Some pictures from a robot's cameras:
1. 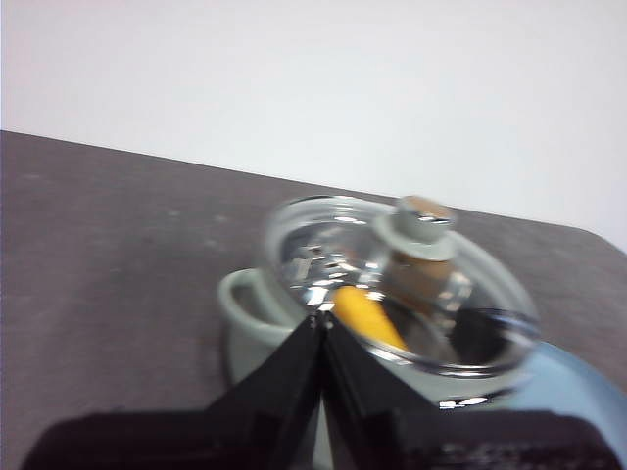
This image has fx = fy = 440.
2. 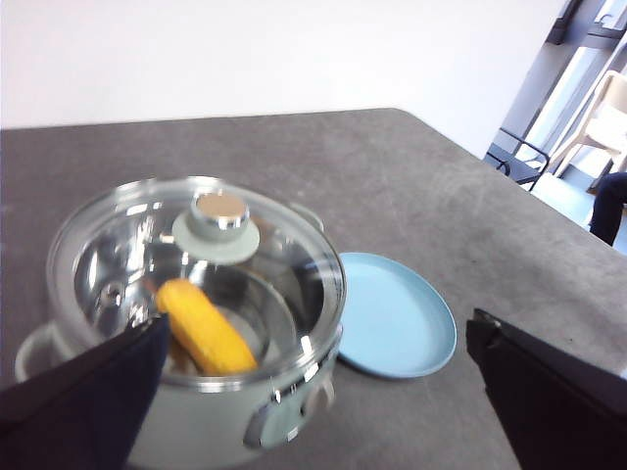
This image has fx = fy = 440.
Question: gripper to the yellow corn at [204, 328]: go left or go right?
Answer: left

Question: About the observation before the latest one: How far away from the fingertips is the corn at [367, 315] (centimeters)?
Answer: 26.5cm

